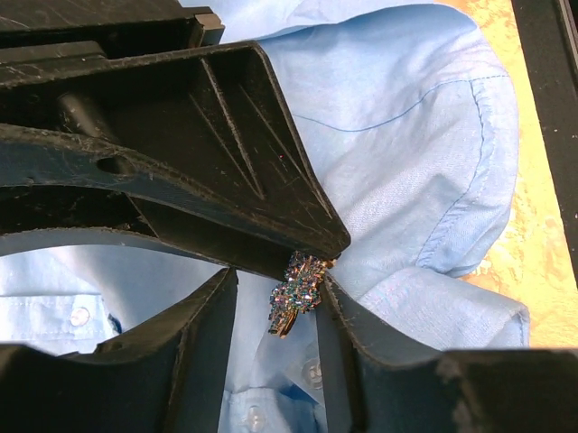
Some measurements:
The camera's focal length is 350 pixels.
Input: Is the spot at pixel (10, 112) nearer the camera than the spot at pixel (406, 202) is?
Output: yes
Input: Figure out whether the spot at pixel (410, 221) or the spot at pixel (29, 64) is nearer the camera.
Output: Of the spot at pixel (29, 64) and the spot at pixel (410, 221), the shallower in depth is the spot at pixel (29, 64).
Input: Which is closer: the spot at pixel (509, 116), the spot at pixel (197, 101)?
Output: Between the spot at pixel (509, 116) and the spot at pixel (197, 101), the one that comes first in depth is the spot at pixel (197, 101).
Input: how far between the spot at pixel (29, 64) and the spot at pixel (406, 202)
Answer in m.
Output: As the crow flies, the spot at pixel (29, 64) to the spot at pixel (406, 202) is 0.170 metres.
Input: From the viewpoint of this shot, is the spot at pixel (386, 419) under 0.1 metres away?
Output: yes
